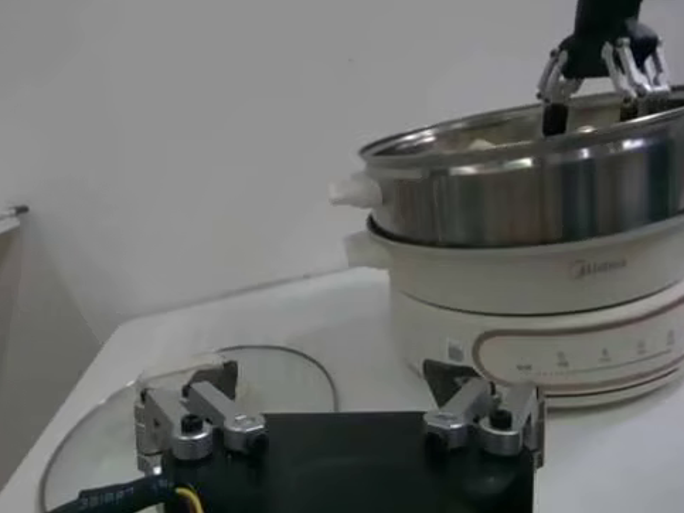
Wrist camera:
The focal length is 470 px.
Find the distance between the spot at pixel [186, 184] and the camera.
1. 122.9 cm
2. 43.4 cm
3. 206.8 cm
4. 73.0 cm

4

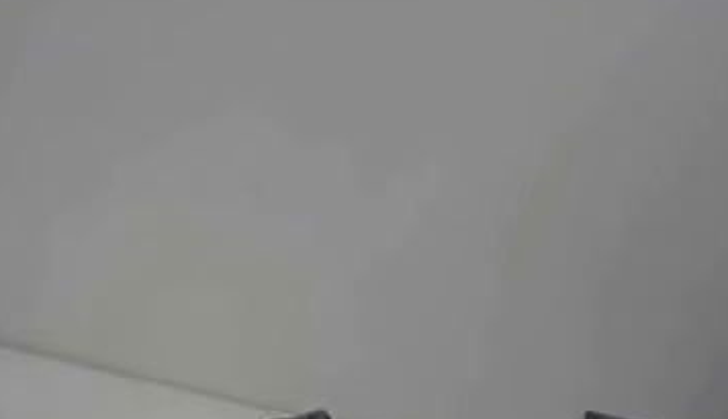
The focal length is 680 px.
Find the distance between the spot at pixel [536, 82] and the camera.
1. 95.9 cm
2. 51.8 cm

2

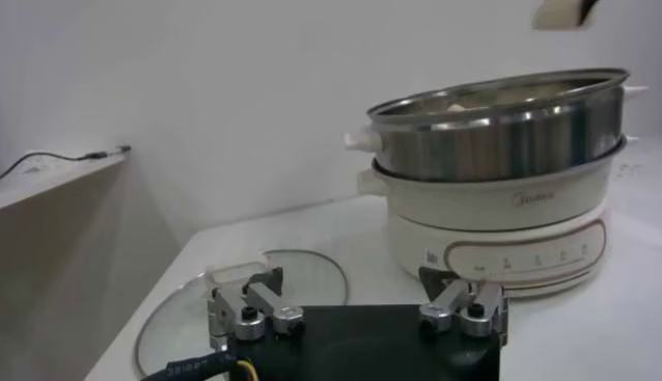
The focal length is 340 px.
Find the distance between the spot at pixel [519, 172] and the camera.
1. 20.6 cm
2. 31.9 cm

2

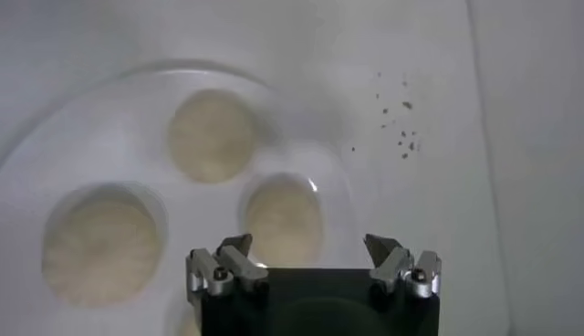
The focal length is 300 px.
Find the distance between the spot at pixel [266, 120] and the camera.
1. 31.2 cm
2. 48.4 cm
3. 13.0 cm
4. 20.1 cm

1

